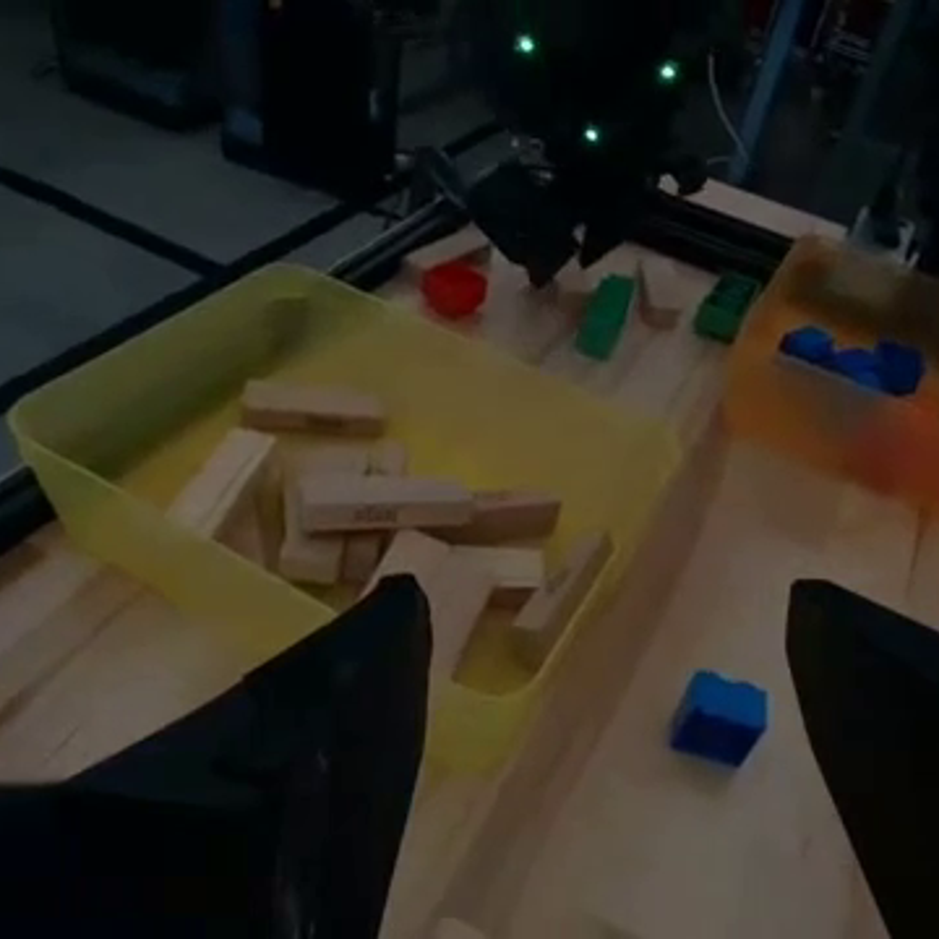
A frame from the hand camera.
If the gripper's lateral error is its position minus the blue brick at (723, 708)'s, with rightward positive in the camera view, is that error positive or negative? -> Negative.
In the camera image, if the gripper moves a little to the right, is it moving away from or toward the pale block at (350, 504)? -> Away from.
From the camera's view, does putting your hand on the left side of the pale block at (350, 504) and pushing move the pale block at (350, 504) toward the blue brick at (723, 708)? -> Yes.
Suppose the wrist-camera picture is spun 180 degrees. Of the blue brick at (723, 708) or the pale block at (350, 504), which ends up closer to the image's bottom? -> The pale block.
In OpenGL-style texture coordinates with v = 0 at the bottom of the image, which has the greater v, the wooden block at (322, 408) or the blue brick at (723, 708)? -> The wooden block.
